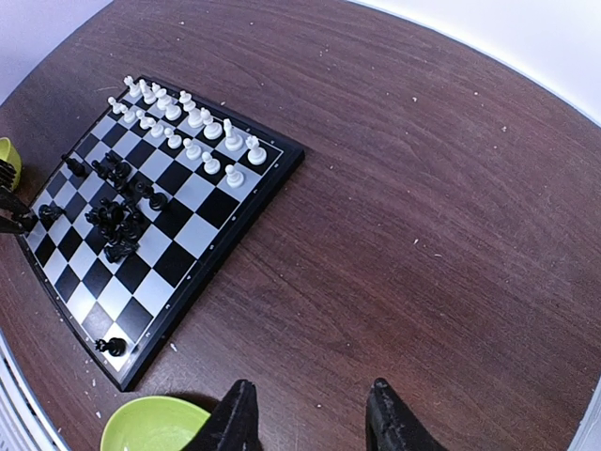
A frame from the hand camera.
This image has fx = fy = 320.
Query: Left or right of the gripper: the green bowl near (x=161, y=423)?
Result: Left.
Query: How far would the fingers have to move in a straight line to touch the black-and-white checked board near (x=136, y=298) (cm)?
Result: 22.2 centimetres.
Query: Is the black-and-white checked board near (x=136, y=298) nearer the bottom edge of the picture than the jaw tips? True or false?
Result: False.
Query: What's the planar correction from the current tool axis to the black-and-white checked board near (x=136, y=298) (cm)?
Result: The gripper should go 15.3 centimetres to the left and 7.6 centimetres down.
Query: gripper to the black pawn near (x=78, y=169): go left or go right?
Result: Left, I think.
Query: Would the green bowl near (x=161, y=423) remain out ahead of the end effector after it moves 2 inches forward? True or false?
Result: true
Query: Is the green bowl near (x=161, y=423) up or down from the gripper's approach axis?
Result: In gripper coordinates, the vertical direction toward the green bowl near (x=161, y=423) is down.
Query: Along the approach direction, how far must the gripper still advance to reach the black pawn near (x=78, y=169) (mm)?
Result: Something like 249 millimetres.
